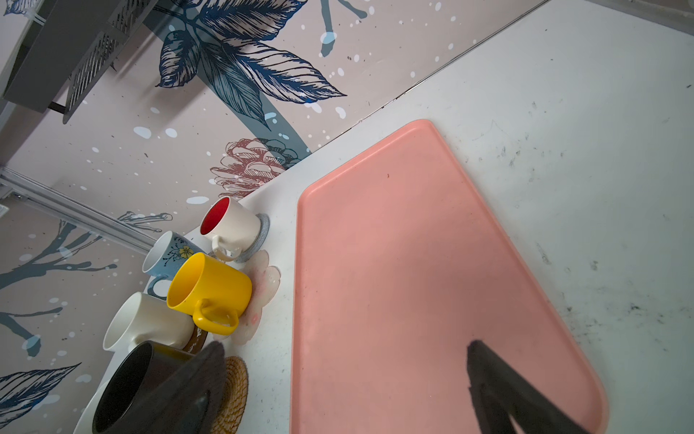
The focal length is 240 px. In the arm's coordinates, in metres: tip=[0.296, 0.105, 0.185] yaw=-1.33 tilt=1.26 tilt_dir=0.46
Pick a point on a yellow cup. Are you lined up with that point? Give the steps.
Yellow cup: at (210, 288)
Going straight down, the gripper lands at: (457, 399)
Error right in the picture: about -0.287 m
Error up in the picture: about 0.133 m
Picture right, in the arm's axes = (cos(yaw), sin(yaw)) = (cos(-1.33), sin(-1.33)) = (0.238, -0.971)
Picture up, in the arm's axes = (-sin(yaw), cos(yaw)) = (0.971, 0.238)
Move = error right * picture right + error up * picture up = -0.287 * (0.238, -0.971) + 0.133 * (0.971, 0.238) = (0.061, 0.310) m
New position = tip + move = (0.296, 0.105) + (0.061, 0.310) = (0.357, 0.415) m
Distance to move = sqrt(0.061^2 + 0.310^2) = 0.316 m
Lined up (within 0.02 m)? 0.316 >= 0.02, so no
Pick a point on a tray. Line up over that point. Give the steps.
Tray: at (415, 279)
Going straight down, the gripper lands at: (457, 399)
Error right in the picture: about -0.014 m
Error up in the picture: about 0.104 m
Picture right, in the arm's axes = (cos(yaw), sin(yaw)) = (cos(-1.33), sin(-1.33)) = (0.238, -0.971)
Picture up, in the arm's axes = (-sin(yaw), cos(yaw)) = (0.971, 0.238)
Move = error right * picture right + error up * picture up = -0.014 * (0.238, -0.971) + 0.104 * (0.971, 0.238) = (0.098, 0.038) m
New position = tip + move = (0.296, 0.105) + (0.098, 0.038) = (0.394, 0.143) m
Distance to move = sqrt(0.098^2 + 0.038^2) = 0.105 m
Lined up before the move (within 0.02 m)? 0.105 >= 0.02, so no
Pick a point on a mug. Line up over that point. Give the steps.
Mug: at (230, 226)
Going straight down, the gripper lands at: (457, 399)
Error right in the picture: about -0.312 m
Error up in the picture: about 0.256 m
Picture right, in the arm's axes = (cos(yaw), sin(yaw)) = (cos(-1.33), sin(-1.33)) = (0.238, -0.971)
Picture up, in the arm's axes = (-sin(yaw), cos(yaw)) = (0.971, 0.238)
Move = error right * picture right + error up * picture up = -0.312 * (0.238, -0.971) + 0.256 * (0.971, 0.238) = (0.174, 0.364) m
New position = tip + move = (0.296, 0.105) + (0.174, 0.364) = (0.470, 0.469) m
Distance to move = sqrt(0.174^2 + 0.364^2) = 0.403 m
Lined up before the move (within 0.02 m)? 0.403 >= 0.02, so no
